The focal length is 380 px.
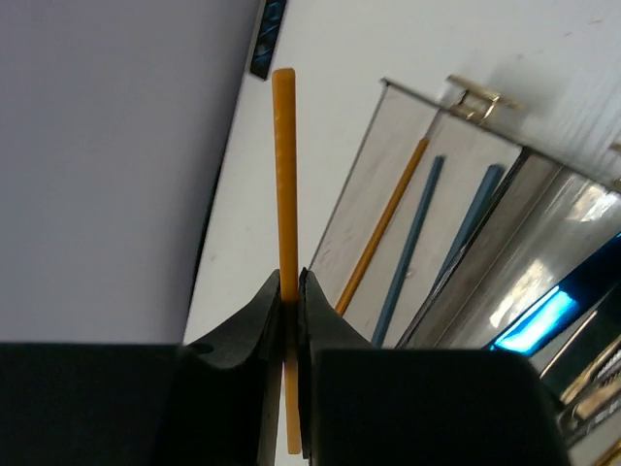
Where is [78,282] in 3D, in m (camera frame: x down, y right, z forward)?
(0.046, -0.248, 0.402)

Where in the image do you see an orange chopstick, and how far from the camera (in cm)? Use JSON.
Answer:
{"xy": [284, 176], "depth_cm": 9.4}

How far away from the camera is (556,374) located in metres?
0.204

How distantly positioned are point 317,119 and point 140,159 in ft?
0.616

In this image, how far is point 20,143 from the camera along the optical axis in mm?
298

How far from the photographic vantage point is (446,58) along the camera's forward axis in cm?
23.3

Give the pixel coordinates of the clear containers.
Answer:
[361, 180]

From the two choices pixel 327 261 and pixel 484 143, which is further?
pixel 327 261

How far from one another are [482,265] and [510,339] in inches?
1.78

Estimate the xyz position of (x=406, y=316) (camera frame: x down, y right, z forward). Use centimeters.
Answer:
(5.6, 6.8, 27.2)

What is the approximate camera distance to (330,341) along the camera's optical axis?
8.2 centimetres

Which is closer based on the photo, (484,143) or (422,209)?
(484,143)

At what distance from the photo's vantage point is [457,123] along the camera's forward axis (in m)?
0.232

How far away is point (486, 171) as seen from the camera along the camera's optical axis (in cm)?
22.2

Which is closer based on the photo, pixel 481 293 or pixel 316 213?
pixel 481 293

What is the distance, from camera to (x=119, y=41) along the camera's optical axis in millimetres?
304

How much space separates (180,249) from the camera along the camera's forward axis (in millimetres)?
477

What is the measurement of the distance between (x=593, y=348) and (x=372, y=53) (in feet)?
0.745

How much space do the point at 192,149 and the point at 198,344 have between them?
0.366 metres
